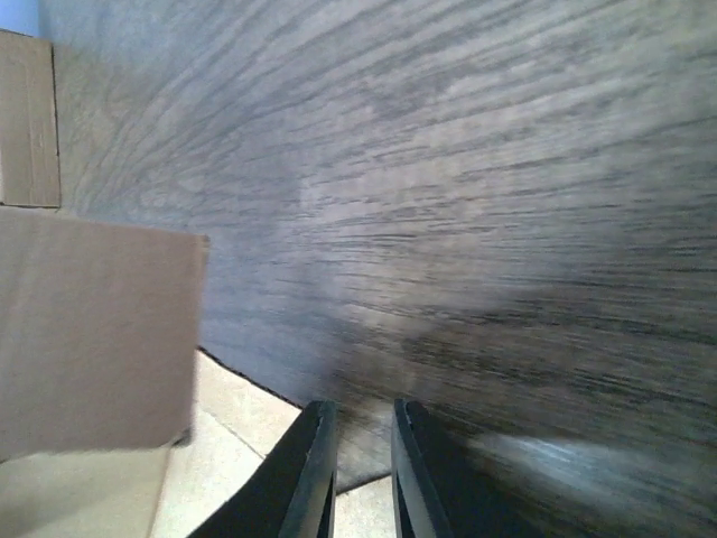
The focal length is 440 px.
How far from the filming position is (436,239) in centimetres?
9.1

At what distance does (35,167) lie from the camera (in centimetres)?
46.1

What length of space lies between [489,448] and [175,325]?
0.065m

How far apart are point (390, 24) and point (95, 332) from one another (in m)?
0.089

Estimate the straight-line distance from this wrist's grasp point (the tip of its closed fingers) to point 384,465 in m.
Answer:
0.018

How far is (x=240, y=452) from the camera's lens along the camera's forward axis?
162 mm

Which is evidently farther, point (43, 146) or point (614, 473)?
point (43, 146)

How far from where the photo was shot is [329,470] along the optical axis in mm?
82

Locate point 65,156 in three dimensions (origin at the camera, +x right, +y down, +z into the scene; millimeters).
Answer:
(-300, -116, 446)

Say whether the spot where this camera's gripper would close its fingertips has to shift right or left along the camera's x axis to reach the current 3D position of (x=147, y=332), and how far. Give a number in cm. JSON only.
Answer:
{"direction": "left", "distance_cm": 4.1}

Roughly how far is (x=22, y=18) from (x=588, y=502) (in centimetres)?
81.3

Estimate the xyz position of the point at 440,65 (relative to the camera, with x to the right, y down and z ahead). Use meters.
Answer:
(0.017, -0.041, 0.088)

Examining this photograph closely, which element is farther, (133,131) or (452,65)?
(133,131)

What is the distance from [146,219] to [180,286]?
0.176m

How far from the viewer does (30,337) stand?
7.4 centimetres

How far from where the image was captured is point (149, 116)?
0.762ft

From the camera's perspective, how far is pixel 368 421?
110 millimetres

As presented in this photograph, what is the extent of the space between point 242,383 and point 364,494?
68 millimetres

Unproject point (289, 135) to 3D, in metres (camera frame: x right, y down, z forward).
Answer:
(-0.020, -0.040, 0.131)

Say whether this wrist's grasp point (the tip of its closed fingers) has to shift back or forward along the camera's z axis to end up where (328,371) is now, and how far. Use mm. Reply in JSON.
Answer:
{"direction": "forward", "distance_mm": 26}

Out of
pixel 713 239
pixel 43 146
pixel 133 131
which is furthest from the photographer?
pixel 43 146

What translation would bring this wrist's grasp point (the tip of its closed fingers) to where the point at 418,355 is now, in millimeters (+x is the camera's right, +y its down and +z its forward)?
(12, -15, 1)

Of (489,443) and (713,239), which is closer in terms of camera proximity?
(713,239)

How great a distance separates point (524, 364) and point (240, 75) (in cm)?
13.4

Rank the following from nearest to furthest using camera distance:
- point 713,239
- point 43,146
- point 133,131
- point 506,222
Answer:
point 713,239 < point 506,222 < point 133,131 < point 43,146

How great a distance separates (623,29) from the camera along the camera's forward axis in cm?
6.3

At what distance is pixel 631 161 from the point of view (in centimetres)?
6.3
